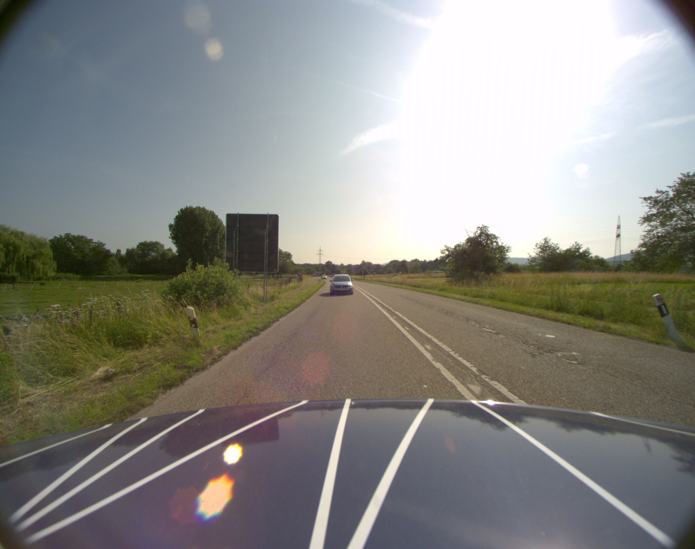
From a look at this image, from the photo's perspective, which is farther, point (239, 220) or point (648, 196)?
point (648, 196)

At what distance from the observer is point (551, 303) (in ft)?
31.4

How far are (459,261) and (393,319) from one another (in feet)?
83.0

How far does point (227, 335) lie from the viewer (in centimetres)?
746

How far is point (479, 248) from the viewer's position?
32.6 metres

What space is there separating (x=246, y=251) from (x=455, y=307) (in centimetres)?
1174

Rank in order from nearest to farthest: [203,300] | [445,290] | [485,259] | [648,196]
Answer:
[203,300], [445,290], [485,259], [648,196]

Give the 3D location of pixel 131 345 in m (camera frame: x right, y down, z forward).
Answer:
(-5.01, 1.57, 5.62)

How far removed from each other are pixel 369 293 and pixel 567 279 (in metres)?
18.9

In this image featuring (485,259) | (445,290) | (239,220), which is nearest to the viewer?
(239,220)

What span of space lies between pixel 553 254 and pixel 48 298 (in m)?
90.0

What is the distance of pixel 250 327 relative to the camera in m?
7.72

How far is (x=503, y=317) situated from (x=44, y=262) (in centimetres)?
9262

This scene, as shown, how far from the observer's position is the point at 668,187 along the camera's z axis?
34888 mm

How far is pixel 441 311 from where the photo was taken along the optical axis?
10.1m

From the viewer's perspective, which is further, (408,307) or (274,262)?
(274,262)

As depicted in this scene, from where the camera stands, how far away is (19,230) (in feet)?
182

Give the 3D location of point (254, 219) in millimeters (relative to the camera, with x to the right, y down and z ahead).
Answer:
(-5552, -3394, 14281)

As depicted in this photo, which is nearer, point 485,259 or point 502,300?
point 502,300

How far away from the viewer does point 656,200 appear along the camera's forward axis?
3569 centimetres

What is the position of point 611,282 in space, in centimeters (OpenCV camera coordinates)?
(2321, 44, 2158)

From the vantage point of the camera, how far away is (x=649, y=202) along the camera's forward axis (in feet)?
118

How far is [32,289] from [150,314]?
60.4 m
